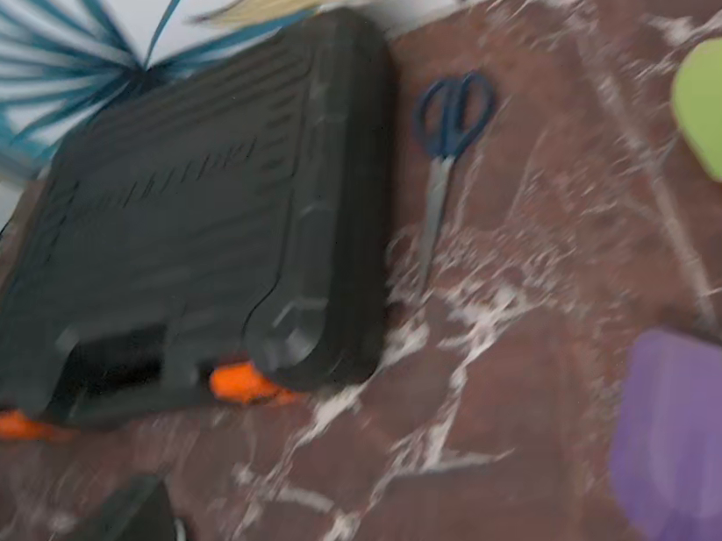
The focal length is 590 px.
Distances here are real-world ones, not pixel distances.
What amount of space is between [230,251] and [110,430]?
0.218 m

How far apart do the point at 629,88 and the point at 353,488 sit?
29.5cm

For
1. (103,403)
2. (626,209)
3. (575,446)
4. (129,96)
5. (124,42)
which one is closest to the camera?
(575,446)

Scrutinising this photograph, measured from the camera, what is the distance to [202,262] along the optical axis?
426 mm

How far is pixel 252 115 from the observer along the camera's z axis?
46.0 cm

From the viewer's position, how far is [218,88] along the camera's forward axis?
50.3 cm

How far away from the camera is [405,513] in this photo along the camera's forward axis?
14.25 inches

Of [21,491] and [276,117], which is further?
[21,491]

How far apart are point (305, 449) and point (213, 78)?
0.293 metres

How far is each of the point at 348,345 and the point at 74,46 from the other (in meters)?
0.486

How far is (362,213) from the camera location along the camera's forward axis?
398 mm

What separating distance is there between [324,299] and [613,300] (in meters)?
0.166

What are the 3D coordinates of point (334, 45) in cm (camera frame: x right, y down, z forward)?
(-1.9, -15.9, 43.4)

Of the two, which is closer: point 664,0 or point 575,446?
point 575,446

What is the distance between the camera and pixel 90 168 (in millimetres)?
577

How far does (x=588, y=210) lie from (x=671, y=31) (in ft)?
0.440

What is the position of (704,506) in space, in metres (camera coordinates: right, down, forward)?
(0.155, 0.098, 0.264)

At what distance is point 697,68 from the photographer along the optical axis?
33.0 centimetres

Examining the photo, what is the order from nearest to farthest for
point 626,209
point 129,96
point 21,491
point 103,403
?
point 626,209
point 103,403
point 21,491
point 129,96

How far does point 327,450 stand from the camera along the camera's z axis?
409mm

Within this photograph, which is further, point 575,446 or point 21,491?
point 21,491

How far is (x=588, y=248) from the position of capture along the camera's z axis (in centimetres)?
34.3

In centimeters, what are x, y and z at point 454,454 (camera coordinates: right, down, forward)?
(5.6, 9.5, 35.4)
